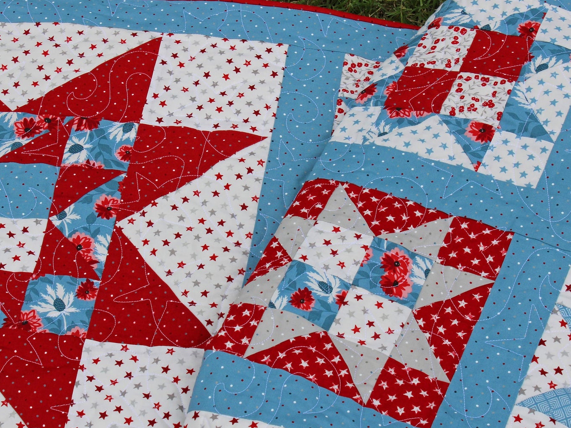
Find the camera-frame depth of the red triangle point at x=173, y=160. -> That's 1090mm.
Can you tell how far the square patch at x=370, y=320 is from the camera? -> It's 944mm away.
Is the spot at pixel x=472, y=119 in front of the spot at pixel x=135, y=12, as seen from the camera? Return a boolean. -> true
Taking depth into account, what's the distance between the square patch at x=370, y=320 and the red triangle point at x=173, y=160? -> ~297mm
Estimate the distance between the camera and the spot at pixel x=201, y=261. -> Somewhere near 1043mm.
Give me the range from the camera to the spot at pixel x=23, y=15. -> Maybe 1198mm.
